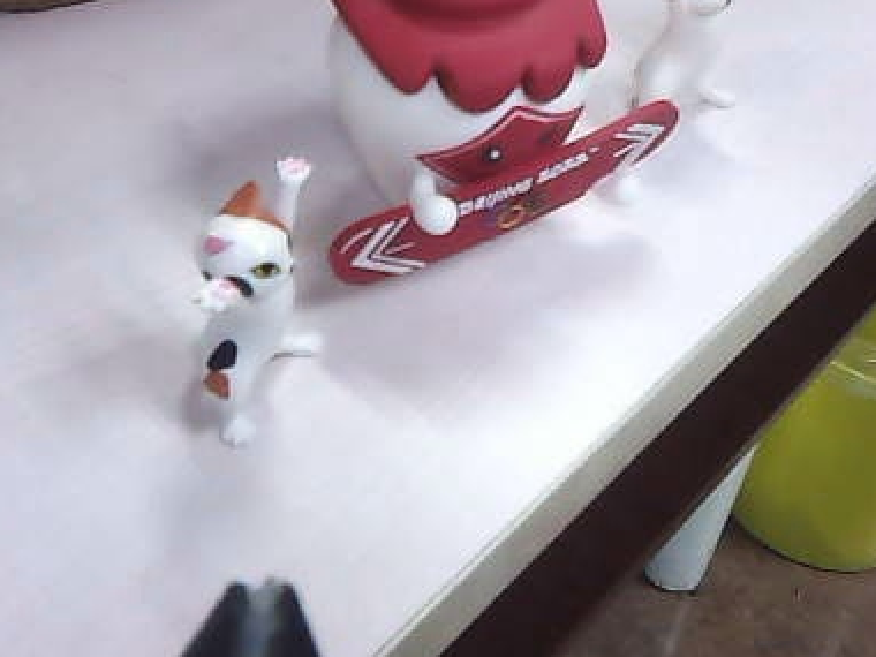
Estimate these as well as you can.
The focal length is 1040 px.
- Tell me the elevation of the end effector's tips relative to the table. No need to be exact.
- 4 in
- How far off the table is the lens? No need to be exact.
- 8 in
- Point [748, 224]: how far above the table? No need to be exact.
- 0 in
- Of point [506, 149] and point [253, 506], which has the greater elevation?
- point [506, 149]
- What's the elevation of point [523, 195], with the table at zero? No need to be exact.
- 1 in
